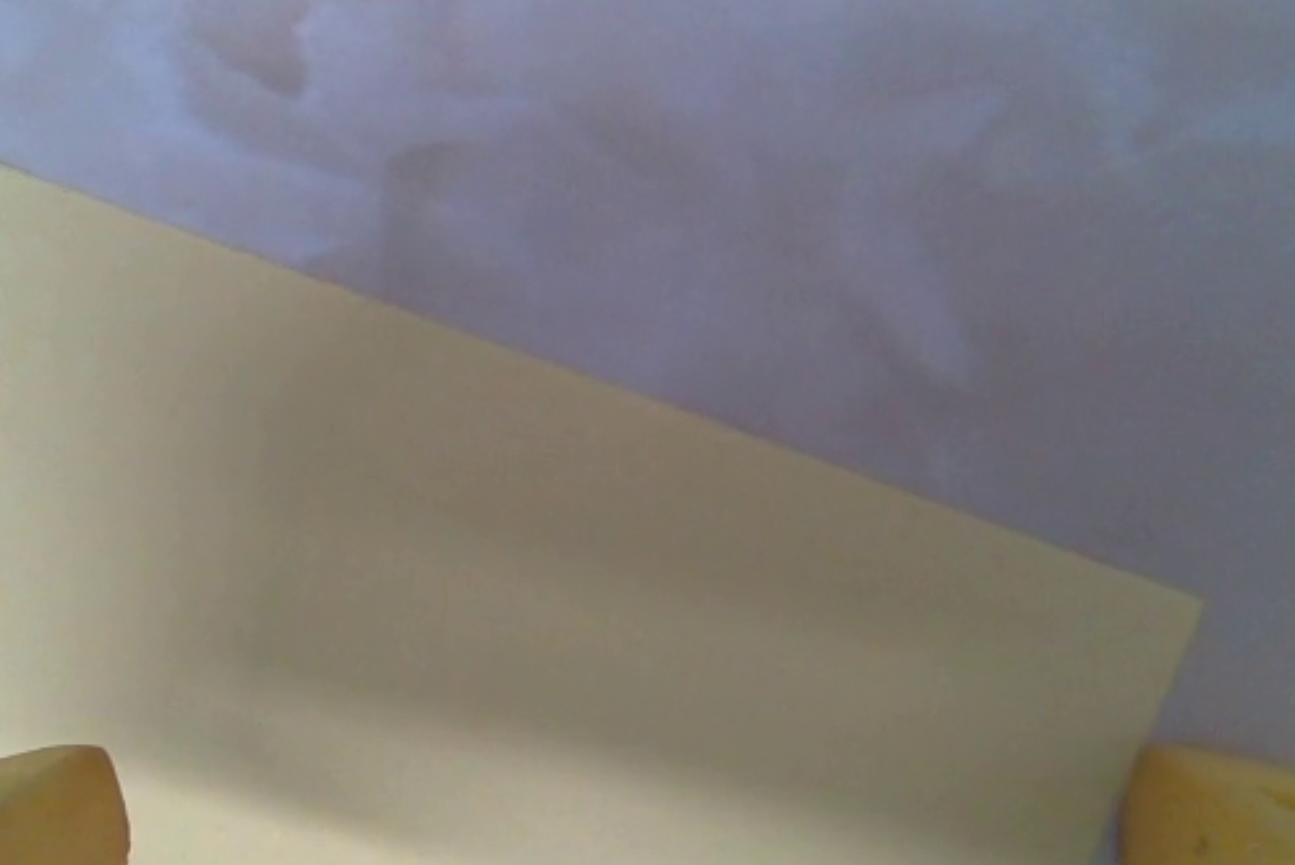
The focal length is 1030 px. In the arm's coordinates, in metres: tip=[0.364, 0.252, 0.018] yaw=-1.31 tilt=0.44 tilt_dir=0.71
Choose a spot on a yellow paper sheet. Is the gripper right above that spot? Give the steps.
Yellow paper sheet: at (526, 696)
Where the gripper would land: (641, 763)
Error right in the image: about -0.012 m
Error up in the image: about 0.006 m
Image right, in the arm's axes = (cos(yaw), sin(yaw)) = (cos(-1.31), sin(-1.31)) = (0.258, -0.966)
Image up, in the arm's axes = (-sin(yaw), cos(yaw)) = (0.966, 0.258)
Move = error right * image right + error up * image up = -0.012 * (0.258, -0.966) + 0.006 * (0.966, 0.258) = (0.003, 0.013) m
New position = tip + move = (0.364, 0.252) + (0.003, 0.013) = (0.367, 0.265) m
Length of the move = sqrt(0.003^2 + 0.013^2) = 0.013 m
Lined up (within 0.02 m)? 0.013 < 0.02, so yes
